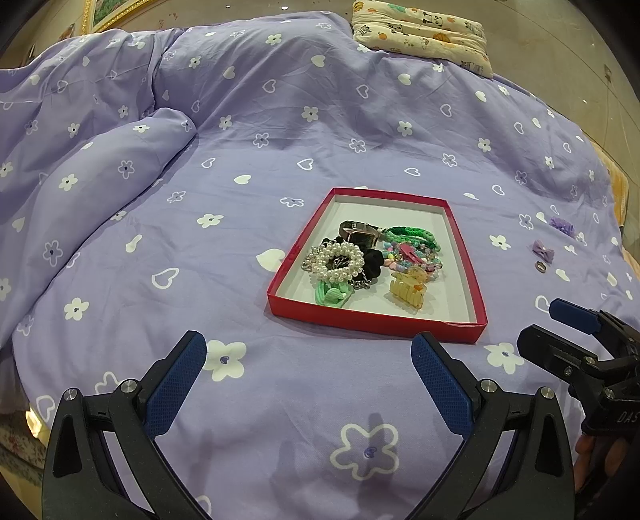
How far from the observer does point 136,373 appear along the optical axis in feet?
0.574

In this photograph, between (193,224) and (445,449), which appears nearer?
(445,449)

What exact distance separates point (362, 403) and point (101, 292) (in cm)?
32.9

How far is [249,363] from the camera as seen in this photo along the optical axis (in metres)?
0.193

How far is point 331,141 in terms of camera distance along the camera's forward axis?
0.533m

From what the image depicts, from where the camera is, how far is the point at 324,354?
0.194 metres

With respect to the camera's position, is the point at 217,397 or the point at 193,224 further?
the point at 193,224

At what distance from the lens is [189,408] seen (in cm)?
15.6

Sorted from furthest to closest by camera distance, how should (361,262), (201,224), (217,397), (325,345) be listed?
(201,224) → (361,262) → (325,345) → (217,397)

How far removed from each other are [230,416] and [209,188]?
0.434m

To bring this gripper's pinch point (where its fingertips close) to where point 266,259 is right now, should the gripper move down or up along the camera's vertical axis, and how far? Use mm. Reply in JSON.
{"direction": "up", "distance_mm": 40}

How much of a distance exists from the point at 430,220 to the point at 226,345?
36.1 centimetres

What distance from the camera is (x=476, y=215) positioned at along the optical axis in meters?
0.384

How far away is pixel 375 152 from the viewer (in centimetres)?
53.5

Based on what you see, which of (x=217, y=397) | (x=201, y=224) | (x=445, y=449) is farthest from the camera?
(x=201, y=224)

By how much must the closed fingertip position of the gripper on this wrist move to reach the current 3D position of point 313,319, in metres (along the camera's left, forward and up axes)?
(-0.004, 0.095, -0.017)

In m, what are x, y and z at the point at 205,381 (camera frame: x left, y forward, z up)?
(0.087, 0.180, -0.100)

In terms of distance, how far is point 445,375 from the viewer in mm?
71

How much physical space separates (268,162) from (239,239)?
274 mm

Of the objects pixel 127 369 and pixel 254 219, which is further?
pixel 254 219

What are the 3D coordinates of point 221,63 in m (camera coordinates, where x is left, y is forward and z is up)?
(0.241, 0.481, 0.550)

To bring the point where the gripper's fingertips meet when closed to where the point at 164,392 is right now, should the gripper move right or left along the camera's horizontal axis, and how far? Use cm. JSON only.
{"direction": "left", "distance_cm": 5.0}

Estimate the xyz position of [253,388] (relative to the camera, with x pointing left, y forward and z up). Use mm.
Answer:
(43, 175, -99)

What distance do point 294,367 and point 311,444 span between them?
7.1cm

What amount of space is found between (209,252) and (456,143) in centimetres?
63.9

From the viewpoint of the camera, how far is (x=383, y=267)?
11.56 inches

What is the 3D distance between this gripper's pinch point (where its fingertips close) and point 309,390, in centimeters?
6.8
